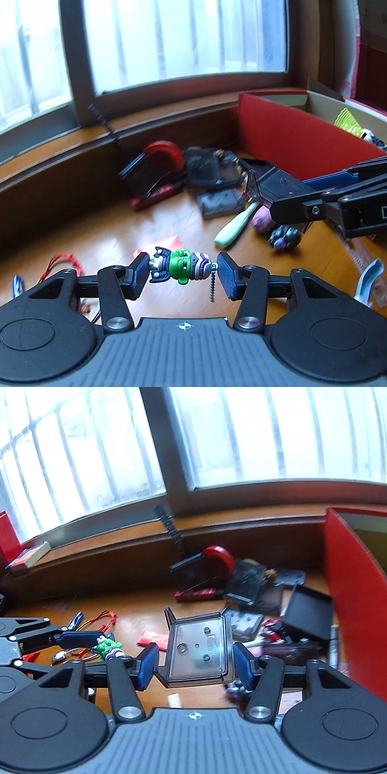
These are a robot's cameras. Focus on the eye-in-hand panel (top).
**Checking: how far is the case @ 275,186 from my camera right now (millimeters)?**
178 mm

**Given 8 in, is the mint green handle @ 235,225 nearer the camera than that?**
no

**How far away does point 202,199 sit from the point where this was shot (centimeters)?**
31.7 cm

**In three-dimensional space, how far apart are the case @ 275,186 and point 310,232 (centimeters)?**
13.5 cm

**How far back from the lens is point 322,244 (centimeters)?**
24.5 cm

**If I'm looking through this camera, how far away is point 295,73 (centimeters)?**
67.8 cm

